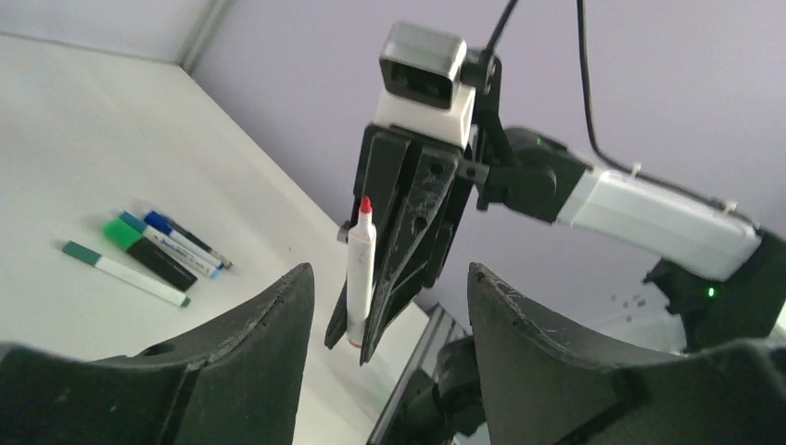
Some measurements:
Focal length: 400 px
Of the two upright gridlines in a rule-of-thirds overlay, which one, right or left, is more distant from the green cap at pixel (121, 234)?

Right.

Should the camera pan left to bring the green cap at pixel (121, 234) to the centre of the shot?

Yes.

